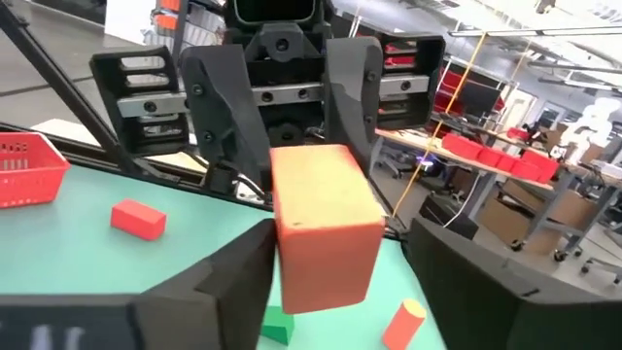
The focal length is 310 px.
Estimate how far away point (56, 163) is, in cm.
40.0
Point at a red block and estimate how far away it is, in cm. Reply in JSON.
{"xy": [137, 219], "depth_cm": 39.0}
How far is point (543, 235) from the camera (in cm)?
293.9
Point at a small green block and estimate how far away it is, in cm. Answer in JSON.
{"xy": [277, 327], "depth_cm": 32.1}
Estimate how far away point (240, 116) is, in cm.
12.9
